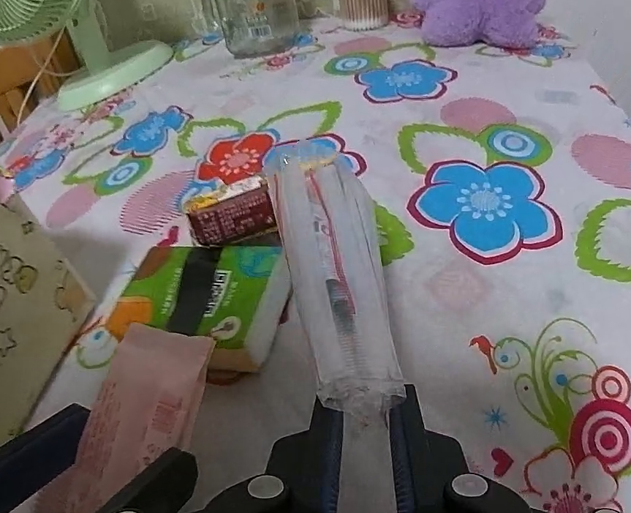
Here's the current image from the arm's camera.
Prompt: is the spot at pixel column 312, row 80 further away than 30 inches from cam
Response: No.

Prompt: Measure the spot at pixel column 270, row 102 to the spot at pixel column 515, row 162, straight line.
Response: 8.1 inches.

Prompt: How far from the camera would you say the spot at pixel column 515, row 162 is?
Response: 9.7 inches.

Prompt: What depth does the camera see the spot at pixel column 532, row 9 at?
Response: 14.5 inches.

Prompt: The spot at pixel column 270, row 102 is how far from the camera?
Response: 14.1 inches.

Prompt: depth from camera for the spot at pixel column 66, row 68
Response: 24.6 inches.

